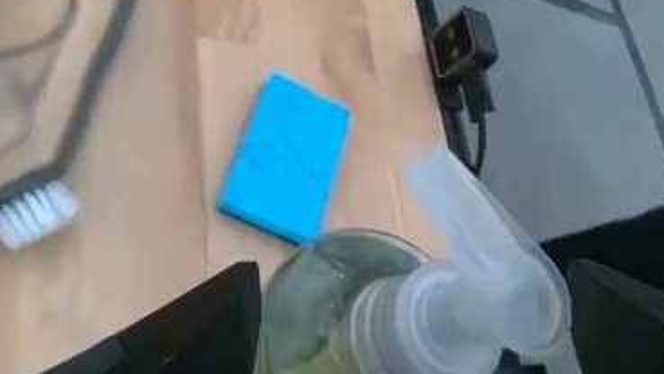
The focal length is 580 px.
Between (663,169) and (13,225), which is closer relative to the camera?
(13,225)

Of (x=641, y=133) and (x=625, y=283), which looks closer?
(x=625, y=283)

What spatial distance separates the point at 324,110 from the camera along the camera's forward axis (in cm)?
39.8

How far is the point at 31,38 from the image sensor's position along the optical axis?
34.2 cm

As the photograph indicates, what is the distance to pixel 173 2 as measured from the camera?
0.397 metres

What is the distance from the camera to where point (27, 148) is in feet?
1.043

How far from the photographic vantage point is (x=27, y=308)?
0.289 metres

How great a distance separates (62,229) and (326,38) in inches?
9.29

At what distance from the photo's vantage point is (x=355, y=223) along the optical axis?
393 millimetres

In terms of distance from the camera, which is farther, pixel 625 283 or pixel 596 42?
pixel 596 42

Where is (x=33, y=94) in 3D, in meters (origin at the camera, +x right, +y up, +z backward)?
(-0.155, 0.048, -0.311)

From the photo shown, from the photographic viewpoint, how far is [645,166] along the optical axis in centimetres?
208.0

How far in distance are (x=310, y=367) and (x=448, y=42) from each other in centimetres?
38.4

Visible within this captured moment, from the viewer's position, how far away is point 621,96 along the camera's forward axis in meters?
2.192

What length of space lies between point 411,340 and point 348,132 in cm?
31.9

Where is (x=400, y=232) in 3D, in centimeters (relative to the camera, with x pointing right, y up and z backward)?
(4.8, -3.2, -40.7)

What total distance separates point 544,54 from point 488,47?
1775 mm

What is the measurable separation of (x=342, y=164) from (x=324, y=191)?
4.2 cm

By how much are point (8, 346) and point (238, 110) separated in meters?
0.188

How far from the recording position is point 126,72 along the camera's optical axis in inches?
14.21

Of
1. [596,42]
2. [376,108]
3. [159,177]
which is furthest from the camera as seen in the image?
[596,42]

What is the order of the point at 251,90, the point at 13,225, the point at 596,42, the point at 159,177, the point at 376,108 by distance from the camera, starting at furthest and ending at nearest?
the point at 596,42 → the point at 376,108 → the point at 251,90 → the point at 159,177 → the point at 13,225

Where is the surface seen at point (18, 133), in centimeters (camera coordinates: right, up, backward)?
(-16.6, 2.8, -31.9)
